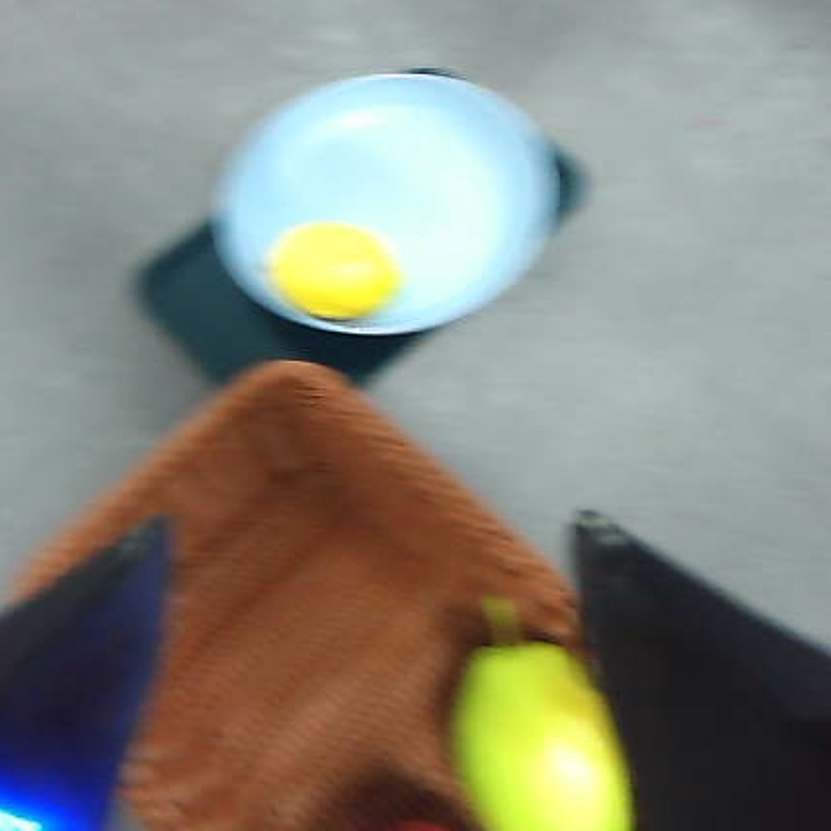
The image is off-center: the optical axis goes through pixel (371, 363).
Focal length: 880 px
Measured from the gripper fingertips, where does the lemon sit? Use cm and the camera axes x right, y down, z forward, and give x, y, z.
(-2.1, -7.9, 36.4)
